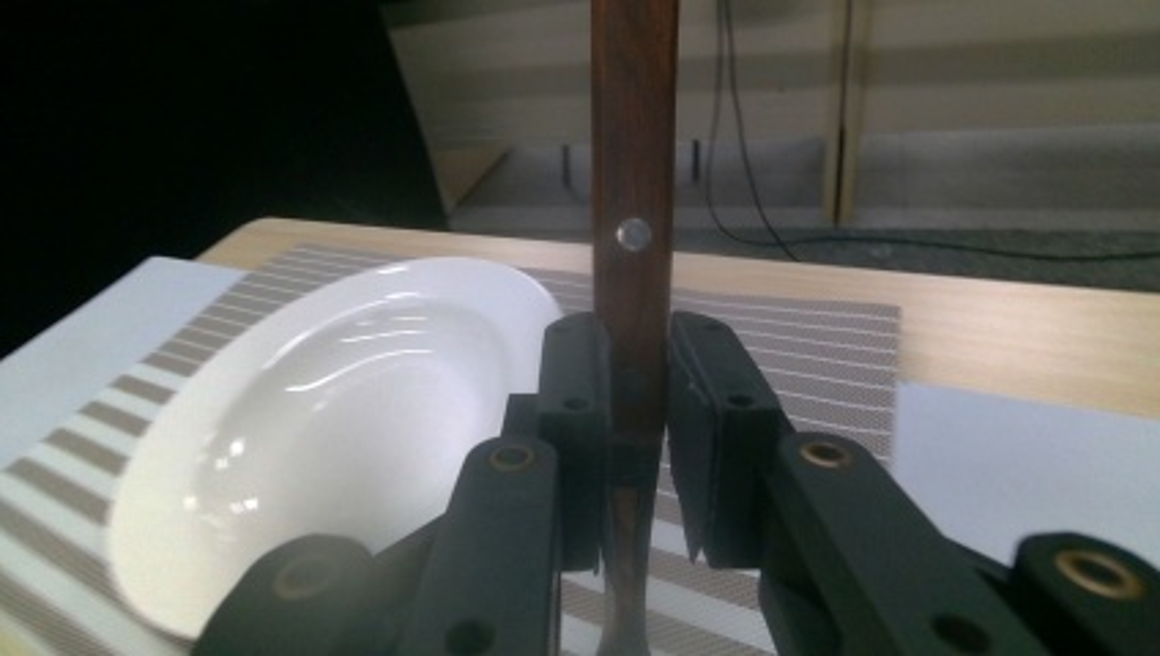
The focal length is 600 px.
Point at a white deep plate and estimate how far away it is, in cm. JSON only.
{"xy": [313, 438], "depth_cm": 29.8}
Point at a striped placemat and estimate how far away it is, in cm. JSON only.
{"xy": [824, 345], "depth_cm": 27.9}
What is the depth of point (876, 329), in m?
0.282
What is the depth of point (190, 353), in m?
0.391
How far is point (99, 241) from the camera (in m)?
0.751
